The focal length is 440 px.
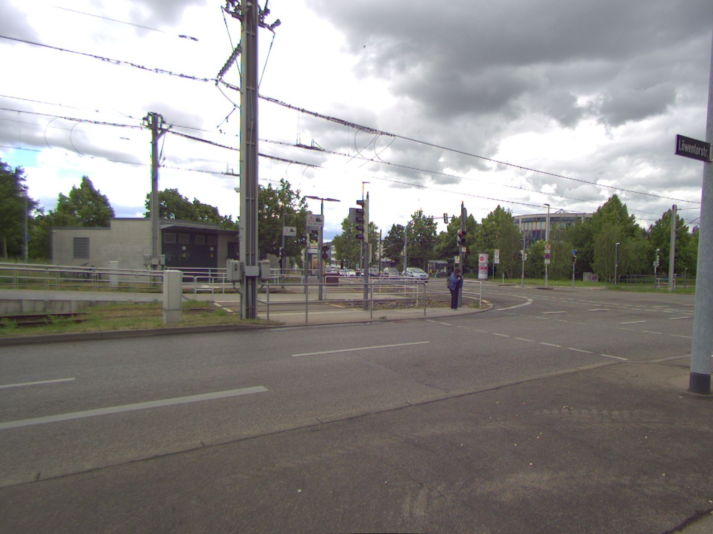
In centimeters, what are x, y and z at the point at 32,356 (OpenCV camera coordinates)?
(-494, 131, 709)

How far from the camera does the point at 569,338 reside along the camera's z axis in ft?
29.6

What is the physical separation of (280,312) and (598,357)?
8679mm

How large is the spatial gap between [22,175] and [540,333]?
102ft

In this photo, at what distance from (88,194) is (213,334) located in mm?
41109

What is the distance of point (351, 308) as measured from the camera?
1472cm

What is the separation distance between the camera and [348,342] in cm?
834

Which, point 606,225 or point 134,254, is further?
point 606,225

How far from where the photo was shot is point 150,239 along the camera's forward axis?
2294 centimetres

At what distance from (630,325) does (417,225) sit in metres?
64.4

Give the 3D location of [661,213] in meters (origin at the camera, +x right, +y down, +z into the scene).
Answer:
(46.77, -7.89, 64.11)

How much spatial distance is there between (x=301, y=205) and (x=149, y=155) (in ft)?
40.9

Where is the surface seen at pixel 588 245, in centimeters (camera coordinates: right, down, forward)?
(3343, -298, 6105)

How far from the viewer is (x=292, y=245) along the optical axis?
3366 cm

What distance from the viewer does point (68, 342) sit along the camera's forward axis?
27.0 feet

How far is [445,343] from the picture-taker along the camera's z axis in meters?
8.33

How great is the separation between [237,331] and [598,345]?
7410 millimetres

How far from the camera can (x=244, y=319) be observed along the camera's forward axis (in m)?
10.6

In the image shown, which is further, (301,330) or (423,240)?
(423,240)

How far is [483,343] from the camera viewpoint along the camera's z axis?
333 inches

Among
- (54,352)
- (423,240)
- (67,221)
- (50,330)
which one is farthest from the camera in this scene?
(423,240)

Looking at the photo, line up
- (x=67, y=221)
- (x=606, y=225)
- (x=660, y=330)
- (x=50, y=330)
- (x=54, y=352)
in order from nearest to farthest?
(x=54, y=352)
(x=50, y=330)
(x=660, y=330)
(x=67, y=221)
(x=606, y=225)
